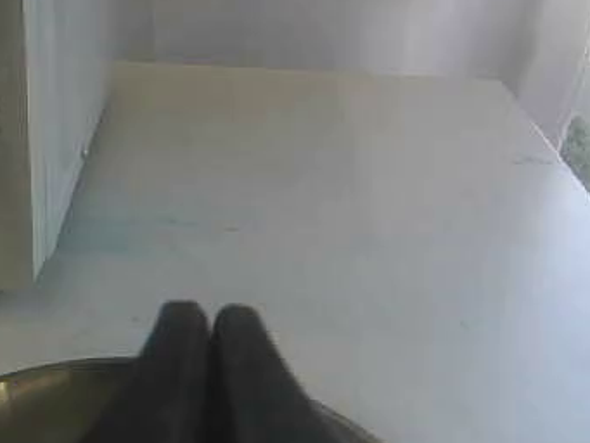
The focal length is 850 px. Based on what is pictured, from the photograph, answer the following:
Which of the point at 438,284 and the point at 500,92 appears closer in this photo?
the point at 438,284

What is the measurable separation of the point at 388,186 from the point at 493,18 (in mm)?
291

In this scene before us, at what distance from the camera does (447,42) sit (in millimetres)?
825

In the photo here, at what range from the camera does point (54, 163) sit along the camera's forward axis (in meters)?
0.455

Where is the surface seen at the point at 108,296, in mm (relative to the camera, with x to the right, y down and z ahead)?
(-101, 41, 460)

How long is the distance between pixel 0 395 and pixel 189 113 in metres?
0.367

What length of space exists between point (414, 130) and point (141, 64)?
0.267 m

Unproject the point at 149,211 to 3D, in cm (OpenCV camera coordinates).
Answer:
(-9.3, -0.6, 54.2)

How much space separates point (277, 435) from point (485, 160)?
1.955 feet

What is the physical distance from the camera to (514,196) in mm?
612

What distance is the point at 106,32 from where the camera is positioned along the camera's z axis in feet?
2.094

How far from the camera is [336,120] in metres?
0.703

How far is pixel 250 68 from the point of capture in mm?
805

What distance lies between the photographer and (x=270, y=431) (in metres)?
0.086

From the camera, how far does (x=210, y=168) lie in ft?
1.989

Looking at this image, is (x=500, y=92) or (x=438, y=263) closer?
(x=438, y=263)

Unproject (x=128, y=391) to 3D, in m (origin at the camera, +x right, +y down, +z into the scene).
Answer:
(-0.018, 0.018, 0.091)

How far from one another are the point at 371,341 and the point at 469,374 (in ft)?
0.163

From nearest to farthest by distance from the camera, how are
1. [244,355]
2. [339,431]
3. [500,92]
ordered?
1. [244,355]
2. [339,431]
3. [500,92]

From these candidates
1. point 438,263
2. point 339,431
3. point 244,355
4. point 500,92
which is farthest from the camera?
point 500,92

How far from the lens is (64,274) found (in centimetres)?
47.4

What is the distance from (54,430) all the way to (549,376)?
238mm

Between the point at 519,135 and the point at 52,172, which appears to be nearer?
the point at 52,172
